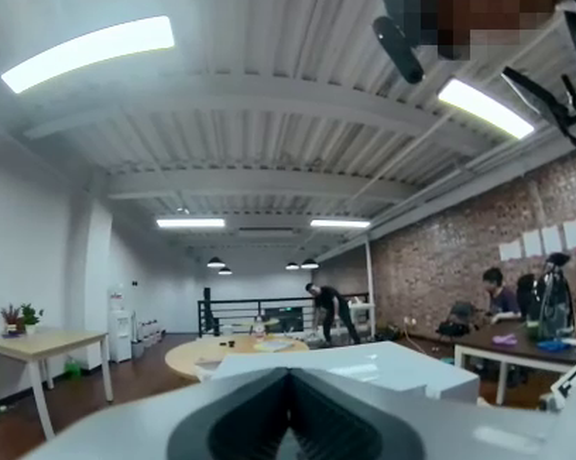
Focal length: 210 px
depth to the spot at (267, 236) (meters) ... 4.82
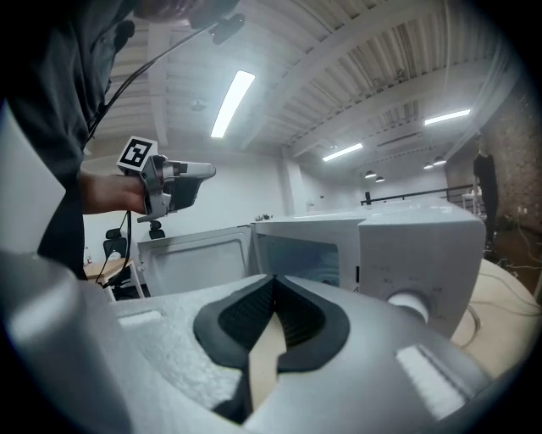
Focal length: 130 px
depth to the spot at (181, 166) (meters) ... 0.21
